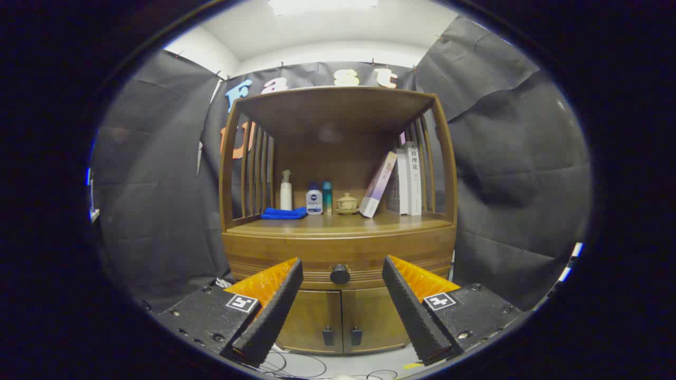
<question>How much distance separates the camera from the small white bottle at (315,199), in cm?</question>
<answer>66.6cm</answer>
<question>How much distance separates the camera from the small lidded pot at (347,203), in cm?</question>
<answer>67.6cm</answer>
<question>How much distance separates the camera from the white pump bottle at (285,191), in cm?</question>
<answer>67.0cm</answer>
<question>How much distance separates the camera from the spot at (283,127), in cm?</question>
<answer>60.9cm</answer>
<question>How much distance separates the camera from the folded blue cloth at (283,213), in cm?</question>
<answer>57.4cm</answer>
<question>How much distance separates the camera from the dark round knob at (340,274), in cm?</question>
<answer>28.9cm</answer>
